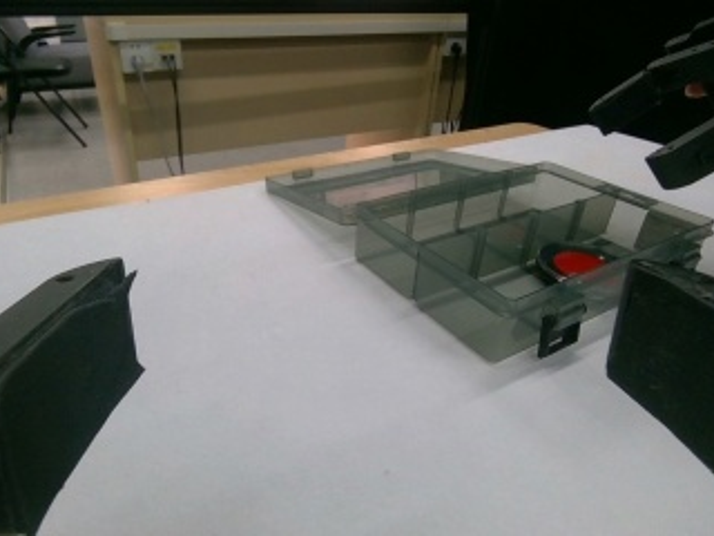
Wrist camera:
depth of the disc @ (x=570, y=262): 13.1 inches
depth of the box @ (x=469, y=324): 10.4 inches
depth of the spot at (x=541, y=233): 13.4 inches
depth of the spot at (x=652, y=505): 7.6 inches
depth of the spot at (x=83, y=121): 122.9 inches
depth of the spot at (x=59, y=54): 116.2 inches
